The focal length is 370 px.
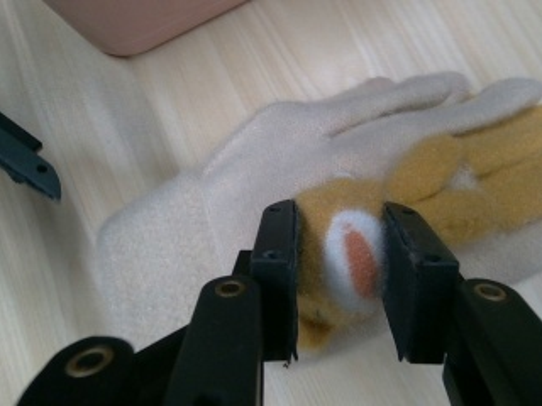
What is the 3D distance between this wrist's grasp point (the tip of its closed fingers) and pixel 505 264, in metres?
0.065

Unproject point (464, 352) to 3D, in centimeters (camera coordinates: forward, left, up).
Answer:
(6.3, -3.5, -2.7)

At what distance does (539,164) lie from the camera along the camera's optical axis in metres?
0.118

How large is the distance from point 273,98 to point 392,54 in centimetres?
7.4

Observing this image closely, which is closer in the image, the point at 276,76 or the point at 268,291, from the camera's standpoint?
the point at 268,291

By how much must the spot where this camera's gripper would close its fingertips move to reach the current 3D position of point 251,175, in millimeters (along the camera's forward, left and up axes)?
(27, 25, 17)

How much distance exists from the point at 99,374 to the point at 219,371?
1.8cm

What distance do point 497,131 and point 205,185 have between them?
116 millimetres

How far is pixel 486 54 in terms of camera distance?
20.4 centimetres

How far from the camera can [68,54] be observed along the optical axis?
0.226 m

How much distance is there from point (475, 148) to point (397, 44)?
0.114m

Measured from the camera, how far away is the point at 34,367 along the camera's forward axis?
0.634ft

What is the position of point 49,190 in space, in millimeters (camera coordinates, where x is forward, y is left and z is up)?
(137, 78, 5)

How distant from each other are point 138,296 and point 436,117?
5.43 inches

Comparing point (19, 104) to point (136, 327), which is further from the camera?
point (19, 104)

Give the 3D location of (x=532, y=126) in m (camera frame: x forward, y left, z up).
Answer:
(0.124, -0.094, 0.028)

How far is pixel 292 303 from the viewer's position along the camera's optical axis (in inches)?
2.90

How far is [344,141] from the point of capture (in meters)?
0.130

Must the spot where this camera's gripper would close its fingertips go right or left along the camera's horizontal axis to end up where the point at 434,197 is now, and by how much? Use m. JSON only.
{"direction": "right", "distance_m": 0.033}

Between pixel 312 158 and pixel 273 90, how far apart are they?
0.098m

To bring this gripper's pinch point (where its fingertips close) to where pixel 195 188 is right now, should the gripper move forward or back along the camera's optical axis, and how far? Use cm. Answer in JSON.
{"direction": "forward", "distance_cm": 5.1}

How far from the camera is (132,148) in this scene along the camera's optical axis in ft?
0.694

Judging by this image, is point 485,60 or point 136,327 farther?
point 485,60

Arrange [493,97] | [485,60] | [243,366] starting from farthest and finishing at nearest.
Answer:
[485,60], [493,97], [243,366]

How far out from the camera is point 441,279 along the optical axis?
0.068m

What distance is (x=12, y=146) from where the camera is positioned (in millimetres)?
132

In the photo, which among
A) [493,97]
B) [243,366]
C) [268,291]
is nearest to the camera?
[243,366]
